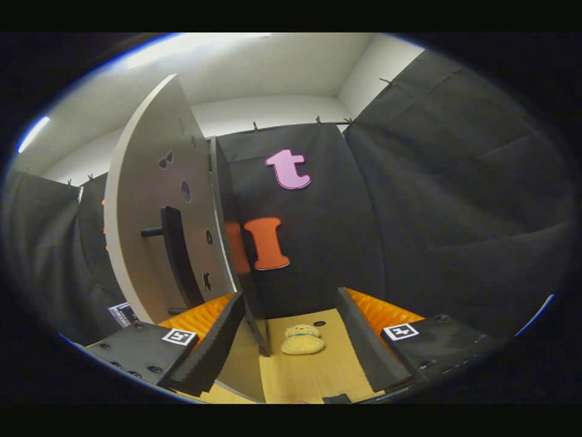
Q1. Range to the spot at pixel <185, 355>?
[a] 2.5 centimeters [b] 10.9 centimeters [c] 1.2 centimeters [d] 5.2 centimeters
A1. [d] 5.2 centimeters

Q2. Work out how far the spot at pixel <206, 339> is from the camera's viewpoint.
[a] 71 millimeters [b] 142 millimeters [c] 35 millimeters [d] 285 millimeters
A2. [a] 71 millimeters

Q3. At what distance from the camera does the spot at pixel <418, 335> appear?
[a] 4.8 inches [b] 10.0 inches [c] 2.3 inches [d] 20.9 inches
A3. [c] 2.3 inches

